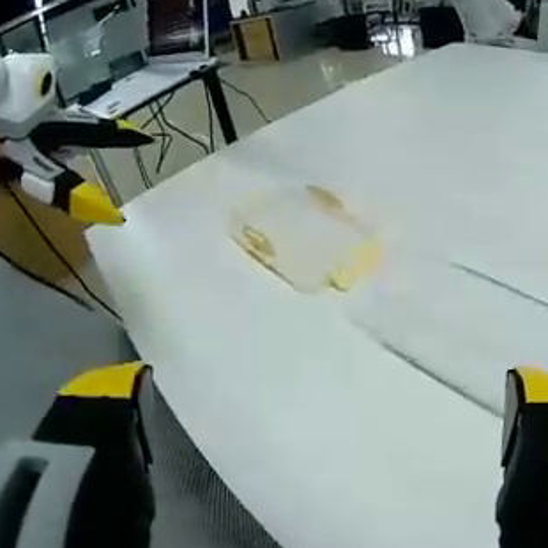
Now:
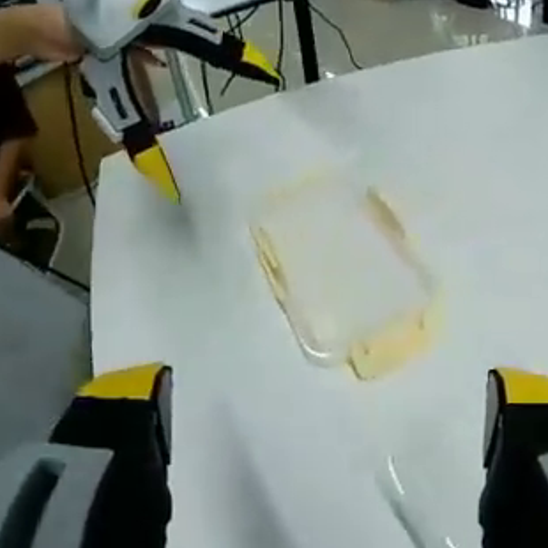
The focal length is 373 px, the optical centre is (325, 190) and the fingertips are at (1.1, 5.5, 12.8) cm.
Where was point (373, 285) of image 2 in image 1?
[329, 239]
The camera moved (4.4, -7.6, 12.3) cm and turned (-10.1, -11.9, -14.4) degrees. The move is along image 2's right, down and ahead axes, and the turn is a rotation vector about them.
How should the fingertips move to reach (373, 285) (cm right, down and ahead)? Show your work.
Match in image 1: (329, 239)
Lens distortion: small
With the camera's turn undone = (329, 239) rotated by (10.1, 11.9, 14.4) degrees = (402, 183)
Shift in y = 183 - 285 = -102 px
Pixels from centre = 183 - 190 = -7 px
Depth = (focal length * move down - pixels from centre * move ahead) / shift = (373 * (-7.6) - (-7) * 12.3) / (-102) = (-2834.8 - (-86.1)) / (-102) = -2748.7 / (-102) = 26.9 cm
Right of the camera ~ 3.6 cm
Down from the camera ~ 7.0 cm
Offset = (right, down, depth) - fingertips = (3.6, 7.0, 26.9) - (1.1, 5.5, 12.8) = (2.5, 1.5, 14.1) cm
Between the fingers? no
